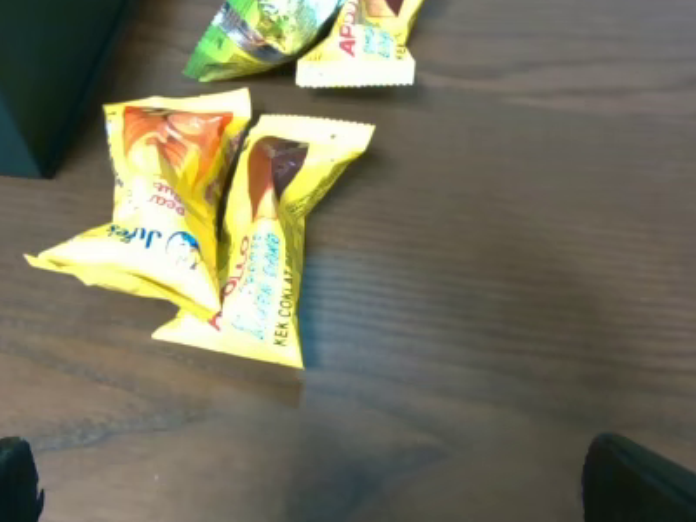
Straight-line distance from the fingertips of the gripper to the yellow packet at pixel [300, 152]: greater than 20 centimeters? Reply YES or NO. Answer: NO
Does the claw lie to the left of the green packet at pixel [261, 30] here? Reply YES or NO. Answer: NO
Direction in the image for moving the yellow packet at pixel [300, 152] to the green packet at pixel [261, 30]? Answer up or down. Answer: up
